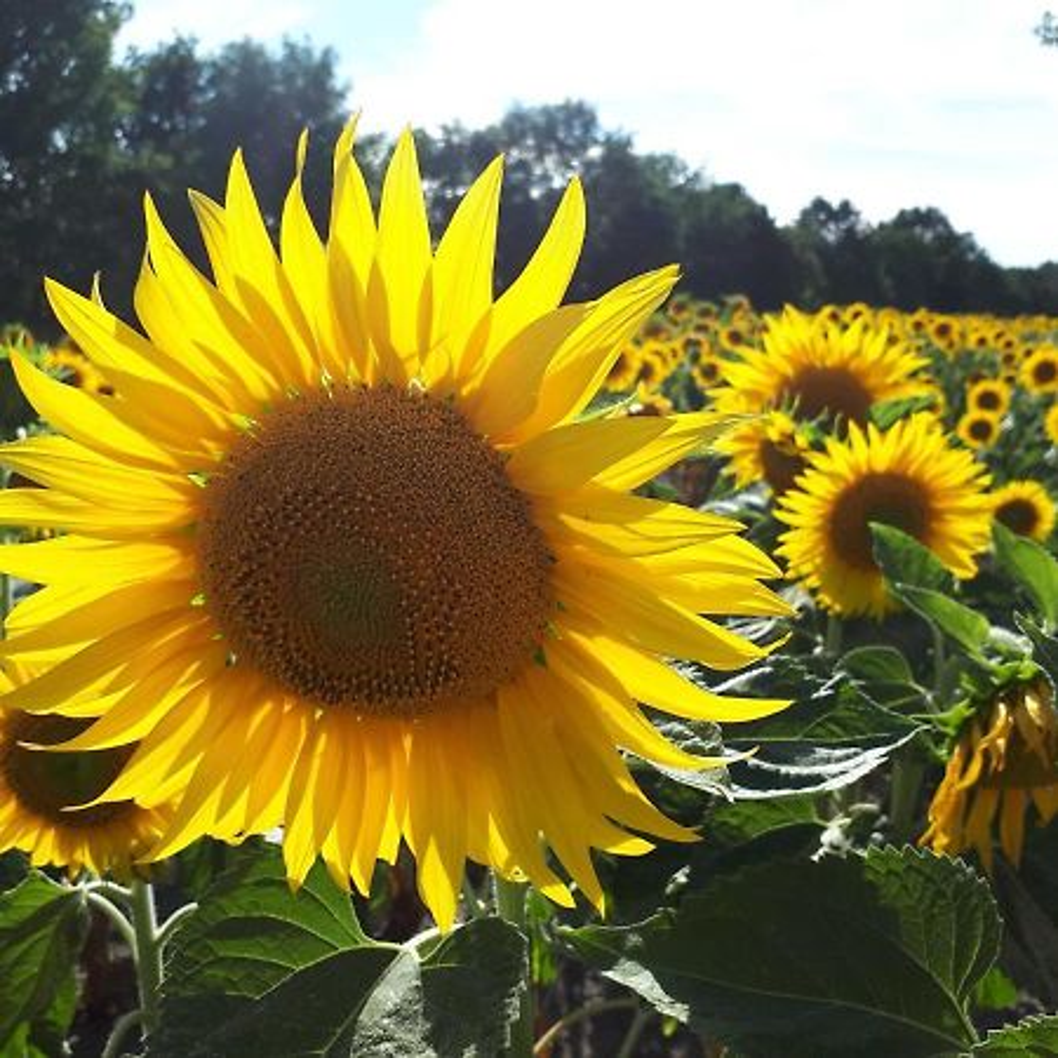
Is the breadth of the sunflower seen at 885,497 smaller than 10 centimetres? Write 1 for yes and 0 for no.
0

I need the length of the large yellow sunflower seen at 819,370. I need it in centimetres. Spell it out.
twenty-three centimetres

